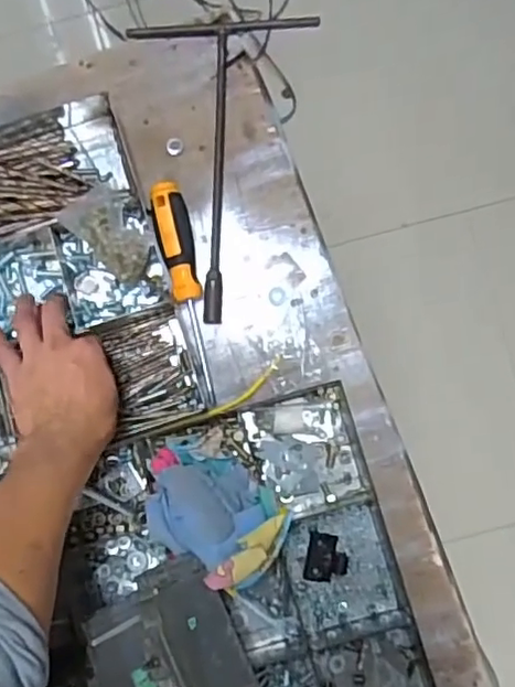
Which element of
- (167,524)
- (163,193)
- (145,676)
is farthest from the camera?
(163,193)

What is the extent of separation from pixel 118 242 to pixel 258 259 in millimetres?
129

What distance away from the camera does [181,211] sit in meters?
0.602

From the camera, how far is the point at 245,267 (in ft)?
2.036

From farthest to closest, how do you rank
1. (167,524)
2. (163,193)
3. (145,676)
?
1. (163,193)
2. (167,524)
3. (145,676)

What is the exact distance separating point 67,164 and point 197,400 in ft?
0.825

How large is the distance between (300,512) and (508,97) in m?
1.136

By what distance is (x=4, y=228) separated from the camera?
1.966 feet

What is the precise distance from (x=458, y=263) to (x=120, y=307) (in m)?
0.929

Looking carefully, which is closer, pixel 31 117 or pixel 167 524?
pixel 167 524

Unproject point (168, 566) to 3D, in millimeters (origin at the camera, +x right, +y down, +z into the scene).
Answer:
(-69, 173, 494)

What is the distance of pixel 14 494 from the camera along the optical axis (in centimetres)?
40.9

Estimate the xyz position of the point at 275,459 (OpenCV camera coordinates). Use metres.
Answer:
(0.015, 0.103, 0.577)

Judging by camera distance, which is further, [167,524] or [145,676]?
[167,524]

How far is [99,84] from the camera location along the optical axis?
0.641 metres

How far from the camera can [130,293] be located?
1.997 feet

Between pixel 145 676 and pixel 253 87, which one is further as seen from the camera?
pixel 253 87

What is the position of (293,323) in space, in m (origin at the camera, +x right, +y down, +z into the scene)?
(0.032, -0.017, 0.608)

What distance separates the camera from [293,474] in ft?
1.859

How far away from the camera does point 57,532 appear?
405mm

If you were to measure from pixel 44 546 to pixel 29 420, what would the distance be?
0.432 ft

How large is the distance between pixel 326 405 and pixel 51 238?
0.946ft

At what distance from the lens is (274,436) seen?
22.96 inches
